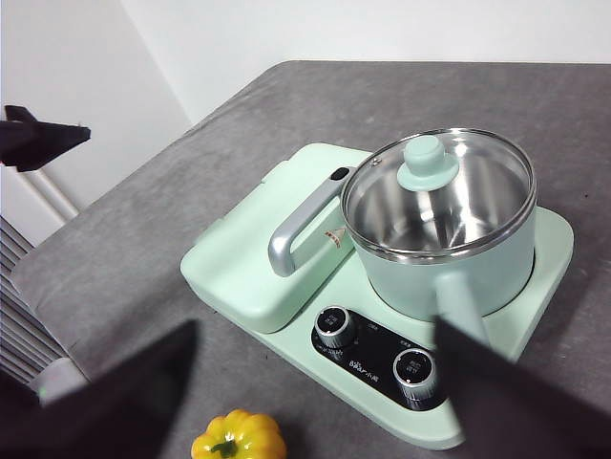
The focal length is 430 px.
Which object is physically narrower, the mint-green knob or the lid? the mint-green knob
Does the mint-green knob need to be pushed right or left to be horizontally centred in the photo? left
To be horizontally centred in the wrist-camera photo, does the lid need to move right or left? left
